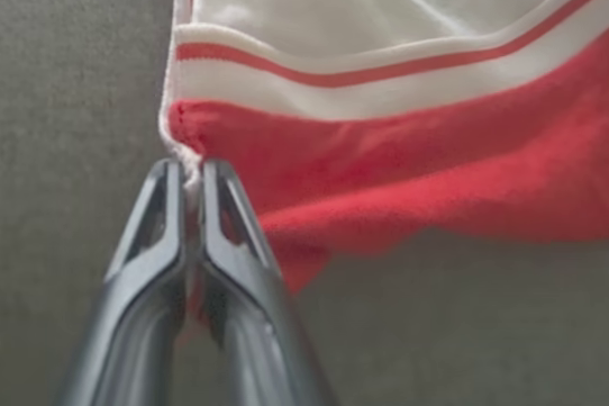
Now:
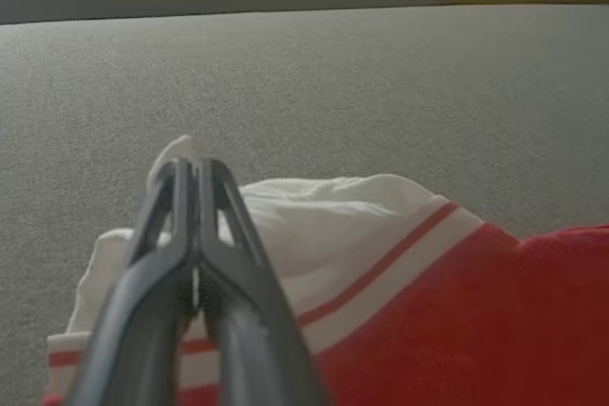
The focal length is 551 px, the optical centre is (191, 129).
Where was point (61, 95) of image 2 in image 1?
out of view
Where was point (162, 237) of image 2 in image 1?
on the gripper
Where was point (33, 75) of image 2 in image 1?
out of view
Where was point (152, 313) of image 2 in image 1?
on the gripper
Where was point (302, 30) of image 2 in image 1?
out of view
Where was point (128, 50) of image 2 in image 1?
out of view
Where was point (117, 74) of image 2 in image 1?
out of view
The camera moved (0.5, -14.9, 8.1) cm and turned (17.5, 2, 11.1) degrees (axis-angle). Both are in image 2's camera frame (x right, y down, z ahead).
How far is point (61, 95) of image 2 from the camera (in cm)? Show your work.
Match in image 1: out of view, so can't triangulate
Depth by eye ≈ 27.6 cm
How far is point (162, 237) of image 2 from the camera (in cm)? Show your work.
Match in image 1: it moves with the camera, so can't triangulate
Depth by eye ≈ 8.7 cm
